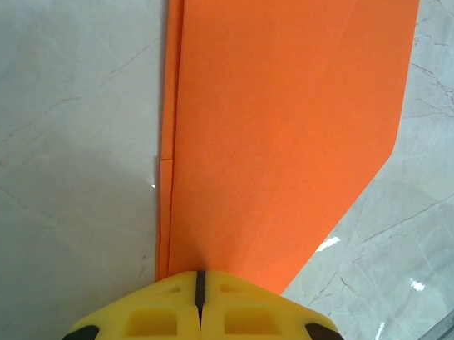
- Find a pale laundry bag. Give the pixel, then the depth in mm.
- Not in this picture.
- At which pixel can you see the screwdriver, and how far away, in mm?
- Not visible.
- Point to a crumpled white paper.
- No crumpled white paper in this image.
